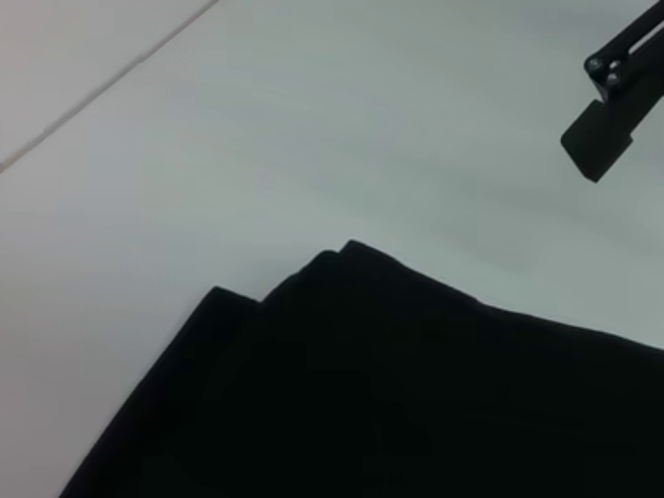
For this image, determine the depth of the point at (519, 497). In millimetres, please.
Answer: 362 mm
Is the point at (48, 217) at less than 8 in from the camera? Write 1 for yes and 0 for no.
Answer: 0
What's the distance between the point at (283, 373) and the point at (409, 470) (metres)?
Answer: 0.059 m
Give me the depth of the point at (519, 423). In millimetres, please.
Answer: 384 mm
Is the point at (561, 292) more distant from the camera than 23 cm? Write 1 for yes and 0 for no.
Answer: 1
